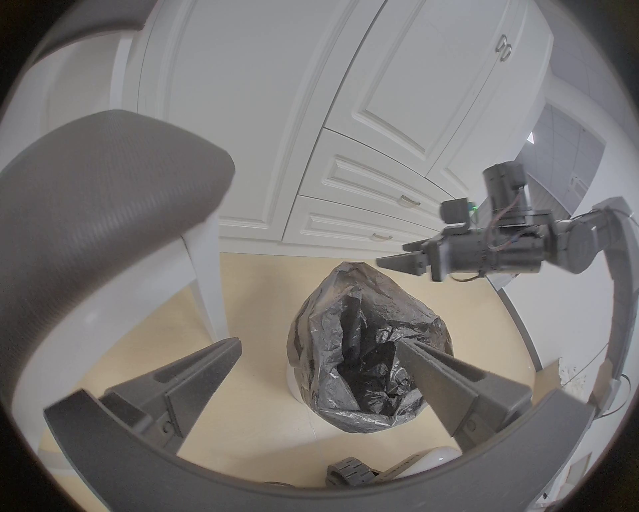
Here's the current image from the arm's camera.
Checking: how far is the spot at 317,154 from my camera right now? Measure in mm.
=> 374 millimetres
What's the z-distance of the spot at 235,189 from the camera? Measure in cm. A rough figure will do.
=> 39 centimetres
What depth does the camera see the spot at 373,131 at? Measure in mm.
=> 356 millimetres
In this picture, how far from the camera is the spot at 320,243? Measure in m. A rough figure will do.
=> 0.63 metres
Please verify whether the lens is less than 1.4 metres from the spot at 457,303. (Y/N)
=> Y
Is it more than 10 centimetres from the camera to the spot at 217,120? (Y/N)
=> Y
